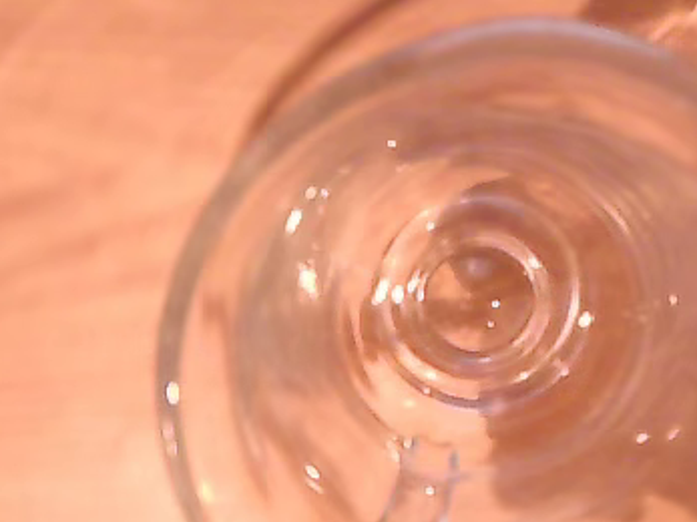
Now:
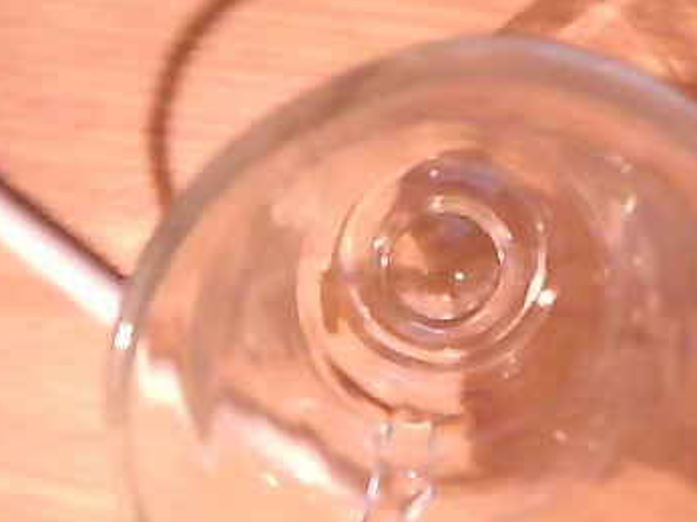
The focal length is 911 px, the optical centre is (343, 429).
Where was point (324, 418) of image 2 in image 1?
out of view
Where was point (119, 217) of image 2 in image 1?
out of view
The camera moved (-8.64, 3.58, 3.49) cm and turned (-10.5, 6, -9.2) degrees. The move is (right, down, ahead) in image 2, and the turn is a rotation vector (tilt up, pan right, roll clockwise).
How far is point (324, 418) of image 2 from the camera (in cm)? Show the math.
In image 1: out of view, so can't triangulate
Depth ≈ 19.6 cm
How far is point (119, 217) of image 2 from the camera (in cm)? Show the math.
In image 1: out of view, so can't triangulate
Depth ≈ 19.0 cm
